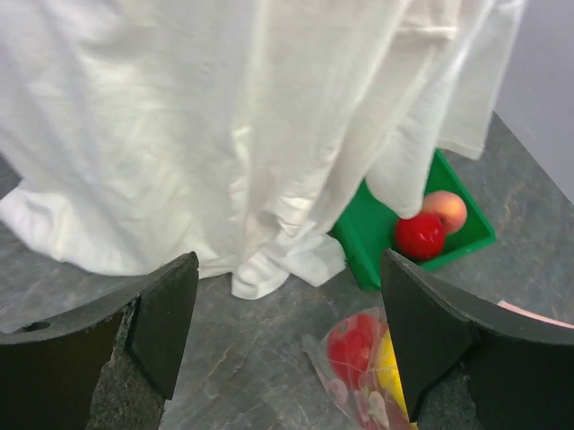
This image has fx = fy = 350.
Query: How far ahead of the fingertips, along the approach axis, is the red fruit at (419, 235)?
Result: 9 inches
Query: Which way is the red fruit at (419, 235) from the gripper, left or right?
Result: right
